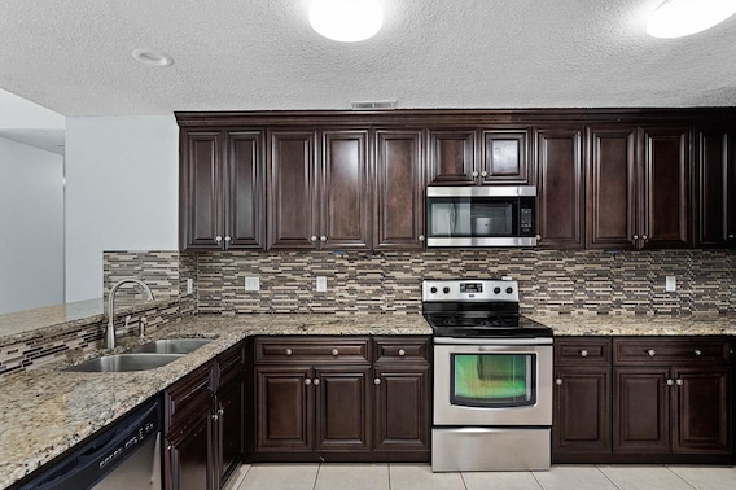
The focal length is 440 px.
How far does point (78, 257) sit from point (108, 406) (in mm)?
2252

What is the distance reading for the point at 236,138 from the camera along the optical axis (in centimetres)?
321

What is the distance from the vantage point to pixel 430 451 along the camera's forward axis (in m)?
2.81

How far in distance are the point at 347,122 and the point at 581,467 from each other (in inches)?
108

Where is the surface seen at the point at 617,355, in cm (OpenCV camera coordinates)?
(159, 70, 280)

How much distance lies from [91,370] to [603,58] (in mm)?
2979

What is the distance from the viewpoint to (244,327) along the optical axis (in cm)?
295

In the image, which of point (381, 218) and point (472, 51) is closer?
point (472, 51)

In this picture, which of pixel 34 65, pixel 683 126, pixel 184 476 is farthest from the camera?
pixel 683 126

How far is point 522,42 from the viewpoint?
2.09 meters

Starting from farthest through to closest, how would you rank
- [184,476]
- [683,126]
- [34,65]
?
[683,126] > [34,65] > [184,476]

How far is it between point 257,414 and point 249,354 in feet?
1.27

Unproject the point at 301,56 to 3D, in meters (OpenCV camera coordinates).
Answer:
(-0.34, -0.95, 2.27)

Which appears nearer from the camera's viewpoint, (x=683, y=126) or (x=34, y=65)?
(x=34, y=65)

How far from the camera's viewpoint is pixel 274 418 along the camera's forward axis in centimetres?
286

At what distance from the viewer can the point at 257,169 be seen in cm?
321

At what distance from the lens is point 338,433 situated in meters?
2.85

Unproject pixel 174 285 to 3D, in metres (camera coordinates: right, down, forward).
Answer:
(-1.41, 0.30, 3.26)

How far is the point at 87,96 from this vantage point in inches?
113

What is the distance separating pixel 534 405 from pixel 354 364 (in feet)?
3.80

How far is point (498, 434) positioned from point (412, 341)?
776 millimetres

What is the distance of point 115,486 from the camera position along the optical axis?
150 cm

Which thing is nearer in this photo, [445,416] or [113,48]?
[113,48]
